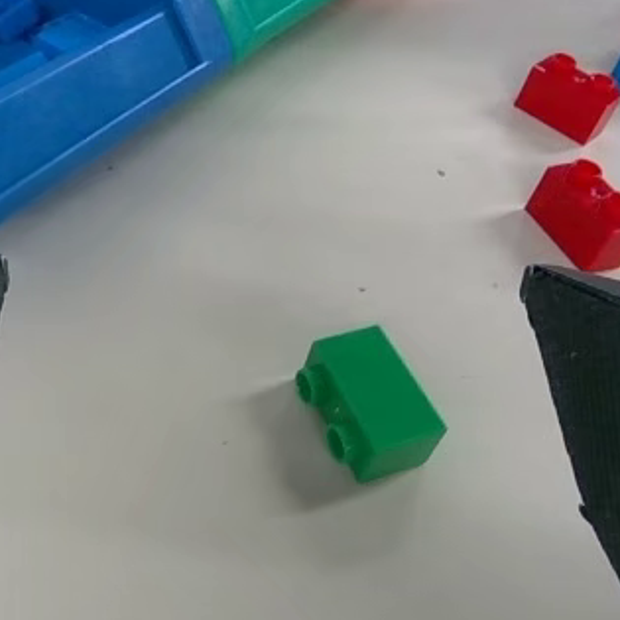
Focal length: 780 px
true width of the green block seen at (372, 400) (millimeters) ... 24
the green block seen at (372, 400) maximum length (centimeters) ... 3.4
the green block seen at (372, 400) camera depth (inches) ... 6.7
